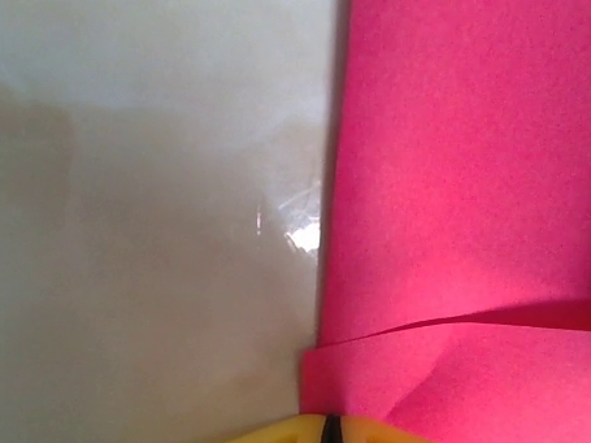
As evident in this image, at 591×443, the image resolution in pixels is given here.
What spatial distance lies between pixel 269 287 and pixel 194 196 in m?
0.018

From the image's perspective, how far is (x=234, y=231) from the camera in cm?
6.9

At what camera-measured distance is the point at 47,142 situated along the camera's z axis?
5.5cm

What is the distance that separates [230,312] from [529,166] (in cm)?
5.1

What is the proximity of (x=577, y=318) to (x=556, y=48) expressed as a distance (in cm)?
5.0

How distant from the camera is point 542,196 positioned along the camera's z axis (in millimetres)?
81

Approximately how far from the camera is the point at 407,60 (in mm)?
67

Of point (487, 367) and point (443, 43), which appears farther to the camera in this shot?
point (487, 367)

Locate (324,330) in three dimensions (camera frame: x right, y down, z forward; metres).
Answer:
(0.005, 0.017, 0.081)

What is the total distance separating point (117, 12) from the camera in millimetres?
54

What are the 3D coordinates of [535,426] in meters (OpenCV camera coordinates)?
(0.051, 0.043, 0.102)

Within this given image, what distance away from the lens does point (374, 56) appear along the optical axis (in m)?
0.066

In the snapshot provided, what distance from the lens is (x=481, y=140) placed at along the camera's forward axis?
0.075 meters

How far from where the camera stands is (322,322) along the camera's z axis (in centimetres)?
8.1

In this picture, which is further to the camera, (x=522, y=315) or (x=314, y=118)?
(x=522, y=315)

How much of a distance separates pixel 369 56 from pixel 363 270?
0.102 ft

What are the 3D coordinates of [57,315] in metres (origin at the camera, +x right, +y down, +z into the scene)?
(-0.029, 0.011, 0.063)

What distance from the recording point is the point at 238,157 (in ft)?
0.213

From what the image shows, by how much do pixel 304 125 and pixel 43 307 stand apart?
39mm

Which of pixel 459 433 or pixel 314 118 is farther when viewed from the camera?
pixel 459 433

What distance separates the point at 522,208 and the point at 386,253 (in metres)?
0.024
